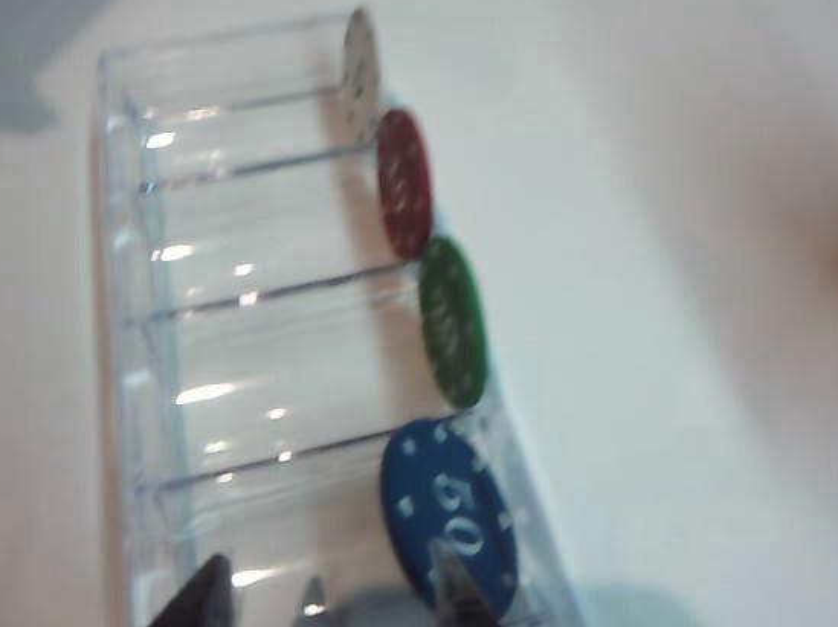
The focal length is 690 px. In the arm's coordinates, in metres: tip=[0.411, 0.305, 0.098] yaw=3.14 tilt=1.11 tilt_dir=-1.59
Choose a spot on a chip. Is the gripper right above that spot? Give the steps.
Chip: at (448, 516)
Going straight down, the gripper lands at: (344, 606)
Offset right in the image ≈ 0.018 m
Offset up in the image ≈ 0.011 m
Image right, in the arm's axes = (cos(yaw), sin(yaw)) = (cos(3.14), sin(3.14)) = (-1.000, 0.002)
Image up, in the arm's axes = (-sin(yaw), cos(yaw)) = (-0.002, -1.000)
Move = offset right × image right + offset up × image up = 0.018 × (-1.000, 0.002) + 0.011 × (-0.002, -1.000) = (-0.018, -0.011) m
Goal = tip + move = (0.411, 0.305) + (-0.018, -0.011) = (0.393, 0.294) m
Distance to move = √((-0.018)² + (-0.011)²) = 0.021 m
Lined up (within 0.02 m)? 0.021 ≥ 0.02, so no
